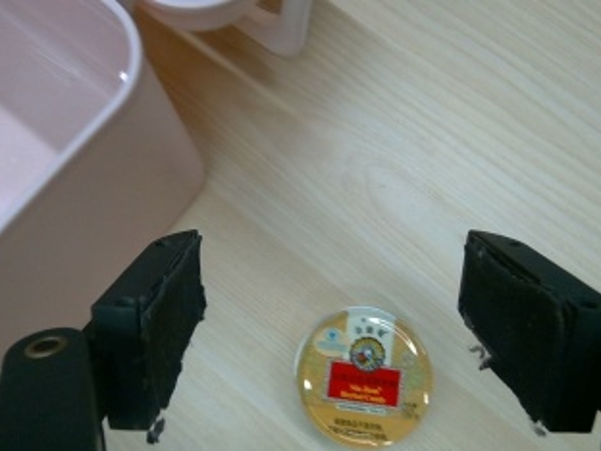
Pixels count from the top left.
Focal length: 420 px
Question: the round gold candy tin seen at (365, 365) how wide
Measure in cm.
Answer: 6.6 cm

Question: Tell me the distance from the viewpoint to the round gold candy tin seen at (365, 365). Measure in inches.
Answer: 8.3 in

